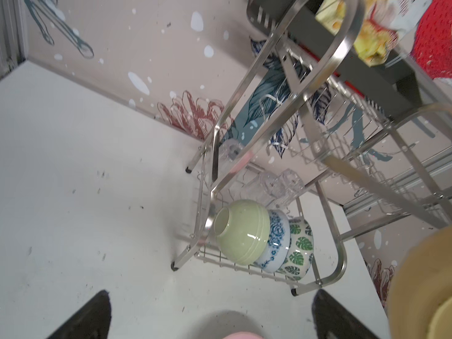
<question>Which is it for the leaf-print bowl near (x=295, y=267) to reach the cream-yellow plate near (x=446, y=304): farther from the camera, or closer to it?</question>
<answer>Closer.</answer>
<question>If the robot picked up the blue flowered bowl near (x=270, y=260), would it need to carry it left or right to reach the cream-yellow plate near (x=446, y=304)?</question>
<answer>Right.</answer>
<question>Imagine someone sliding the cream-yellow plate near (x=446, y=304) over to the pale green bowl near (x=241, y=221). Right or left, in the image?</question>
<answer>Left.</answer>
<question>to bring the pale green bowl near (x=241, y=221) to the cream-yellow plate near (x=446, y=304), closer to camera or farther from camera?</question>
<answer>Closer.</answer>
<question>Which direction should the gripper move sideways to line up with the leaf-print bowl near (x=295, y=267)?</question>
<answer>Right.</answer>
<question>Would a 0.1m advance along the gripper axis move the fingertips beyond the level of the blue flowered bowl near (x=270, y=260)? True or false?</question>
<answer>False.</answer>
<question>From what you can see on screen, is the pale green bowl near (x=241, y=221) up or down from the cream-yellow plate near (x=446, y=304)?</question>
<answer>Up.</answer>
